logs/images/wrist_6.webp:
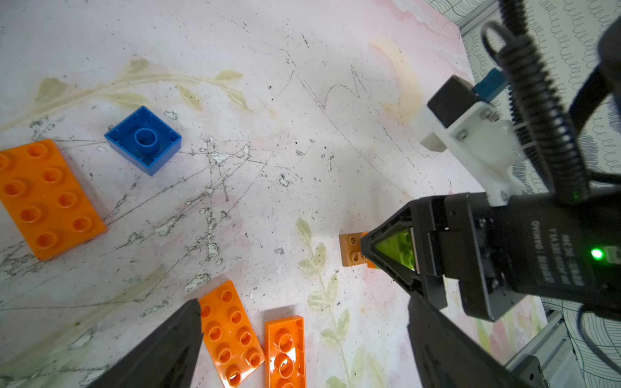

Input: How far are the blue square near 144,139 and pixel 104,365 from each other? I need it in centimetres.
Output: 13.6 cm.
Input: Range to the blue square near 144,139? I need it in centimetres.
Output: 15.7 cm.
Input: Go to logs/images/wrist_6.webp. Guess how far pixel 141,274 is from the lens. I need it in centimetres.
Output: 15.0 cm.
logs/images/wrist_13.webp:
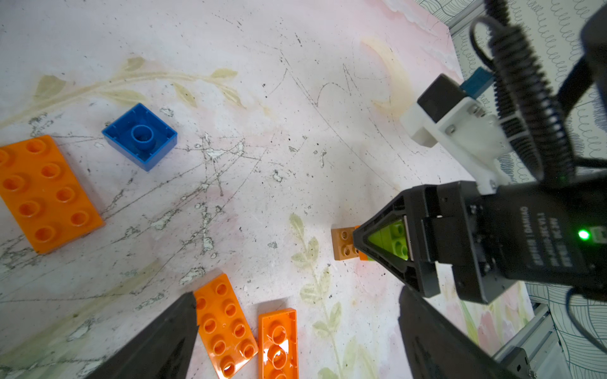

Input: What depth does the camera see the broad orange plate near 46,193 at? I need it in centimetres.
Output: 12.8 cm.
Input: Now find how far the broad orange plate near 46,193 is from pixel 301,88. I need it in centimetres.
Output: 24.0 cm.
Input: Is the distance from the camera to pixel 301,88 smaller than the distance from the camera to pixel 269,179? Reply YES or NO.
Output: NO.
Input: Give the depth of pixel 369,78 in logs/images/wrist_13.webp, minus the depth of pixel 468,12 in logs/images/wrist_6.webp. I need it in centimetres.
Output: -26.1 cm.
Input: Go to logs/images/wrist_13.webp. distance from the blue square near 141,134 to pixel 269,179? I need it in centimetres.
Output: 10.9 cm.
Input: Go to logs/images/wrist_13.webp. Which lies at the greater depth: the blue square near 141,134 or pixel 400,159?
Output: Pixel 400,159.
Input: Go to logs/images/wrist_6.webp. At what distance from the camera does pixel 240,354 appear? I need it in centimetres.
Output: 15.9 cm.
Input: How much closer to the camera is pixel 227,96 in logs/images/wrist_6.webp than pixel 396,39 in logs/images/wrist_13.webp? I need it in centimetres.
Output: 21.8 cm.
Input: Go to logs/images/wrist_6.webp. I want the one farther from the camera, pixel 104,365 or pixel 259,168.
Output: Pixel 259,168.
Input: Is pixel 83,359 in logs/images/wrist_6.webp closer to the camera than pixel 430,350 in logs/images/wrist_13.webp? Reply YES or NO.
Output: NO.
